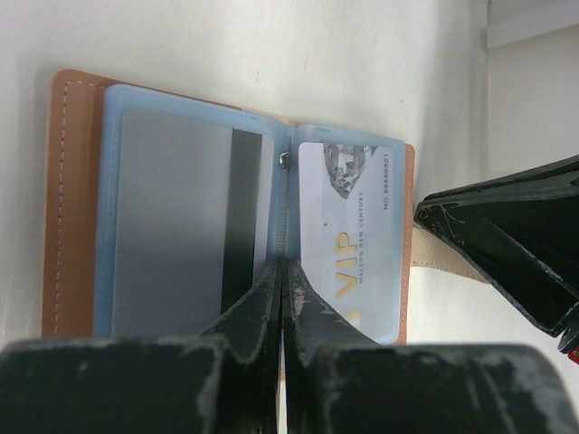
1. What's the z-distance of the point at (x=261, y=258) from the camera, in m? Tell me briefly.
From the viewpoint of this photo, the point at (x=261, y=258) is 0.141 m away.
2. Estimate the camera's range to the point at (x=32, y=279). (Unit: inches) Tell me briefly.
The point at (x=32, y=279) is at a depth of 4.2 in.
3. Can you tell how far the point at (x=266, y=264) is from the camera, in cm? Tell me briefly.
From the viewpoint of this photo, the point at (x=266, y=264) is 14.1 cm away.
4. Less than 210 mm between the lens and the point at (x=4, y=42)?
yes
